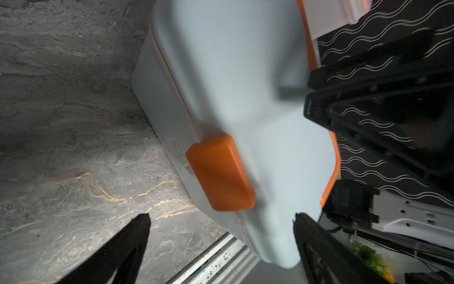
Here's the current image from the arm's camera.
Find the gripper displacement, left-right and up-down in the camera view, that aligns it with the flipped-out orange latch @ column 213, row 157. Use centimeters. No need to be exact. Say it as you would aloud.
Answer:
Left one centimetre / up three centimetres.
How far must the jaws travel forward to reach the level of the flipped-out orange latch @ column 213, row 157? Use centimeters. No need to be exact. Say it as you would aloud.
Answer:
Two centimetres.
